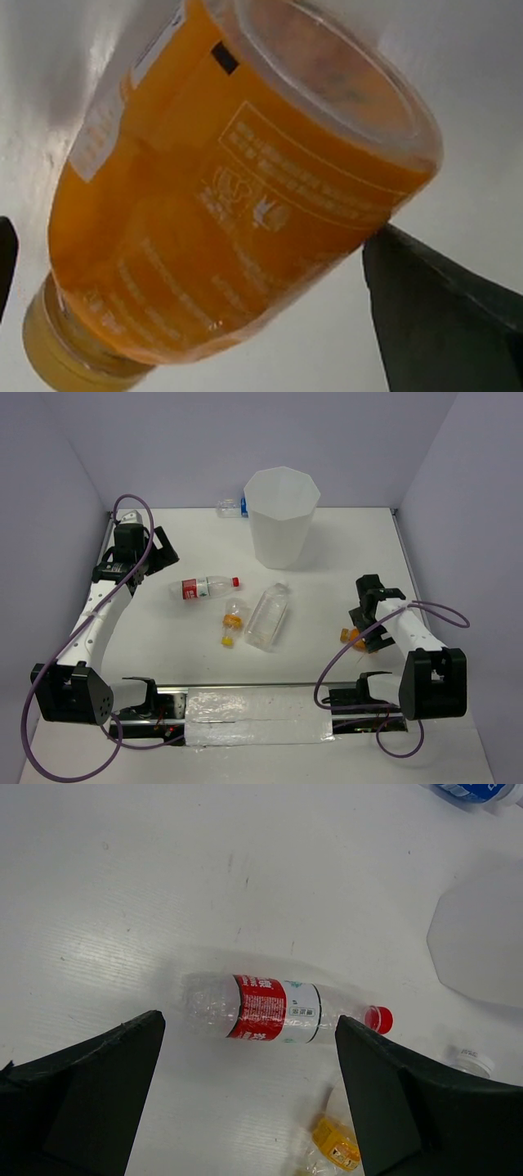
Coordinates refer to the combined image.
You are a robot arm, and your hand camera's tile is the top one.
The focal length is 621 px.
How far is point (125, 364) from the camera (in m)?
0.152
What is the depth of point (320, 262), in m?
0.119
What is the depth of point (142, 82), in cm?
12.1
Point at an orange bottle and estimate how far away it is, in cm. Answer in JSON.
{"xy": [237, 194], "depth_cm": 11.2}
